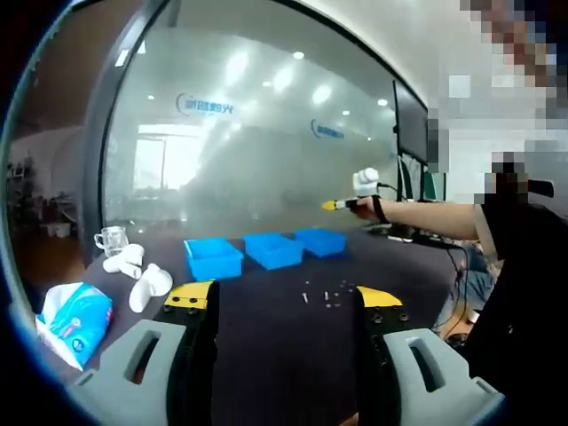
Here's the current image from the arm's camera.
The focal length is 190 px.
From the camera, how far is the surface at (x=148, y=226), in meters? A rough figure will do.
Depth: 0.55 meters.
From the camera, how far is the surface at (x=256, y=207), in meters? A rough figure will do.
Depth: 0.78 meters.
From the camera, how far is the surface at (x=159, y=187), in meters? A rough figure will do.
Depth: 0.57 meters.
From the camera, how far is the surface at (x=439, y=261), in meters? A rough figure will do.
Depth: 0.44 meters.
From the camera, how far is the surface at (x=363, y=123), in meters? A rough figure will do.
Depth: 1.11 meters.
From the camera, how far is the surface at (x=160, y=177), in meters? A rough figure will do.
Depth: 0.56 meters.
